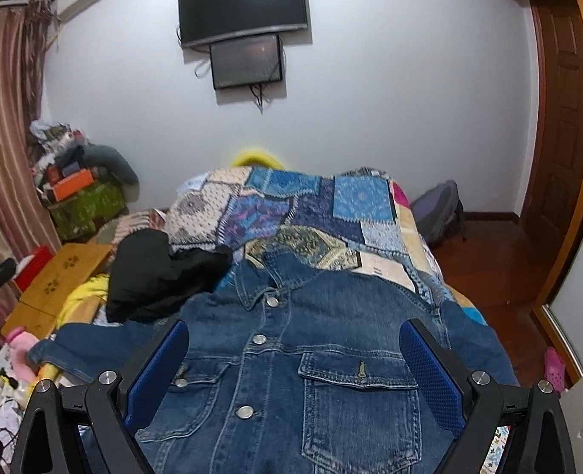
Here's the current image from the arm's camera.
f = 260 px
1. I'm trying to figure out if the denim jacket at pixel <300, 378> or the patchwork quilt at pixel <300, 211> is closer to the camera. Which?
the denim jacket
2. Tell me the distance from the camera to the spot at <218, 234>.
673 mm
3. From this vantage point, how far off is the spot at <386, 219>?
766 mm
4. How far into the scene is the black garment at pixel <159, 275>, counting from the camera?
445 mm
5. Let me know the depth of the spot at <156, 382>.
73 mm
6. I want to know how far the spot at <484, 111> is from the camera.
1273 mm
